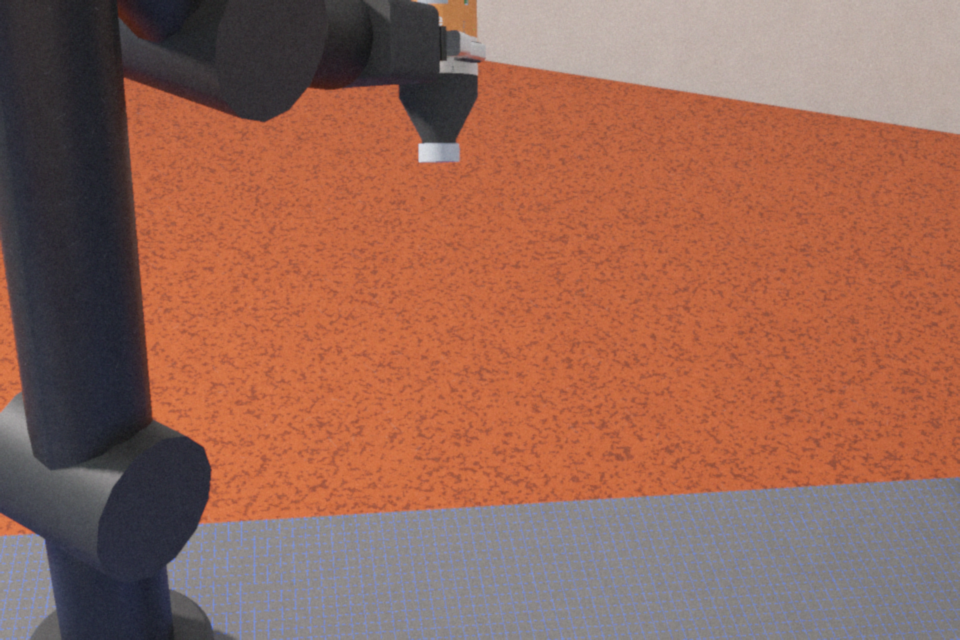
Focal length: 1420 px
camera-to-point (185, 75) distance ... 792 millimeters
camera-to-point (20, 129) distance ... 723 millimeters
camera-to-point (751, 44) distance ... 3416 millimeters
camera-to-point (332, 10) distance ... 882 millimeters
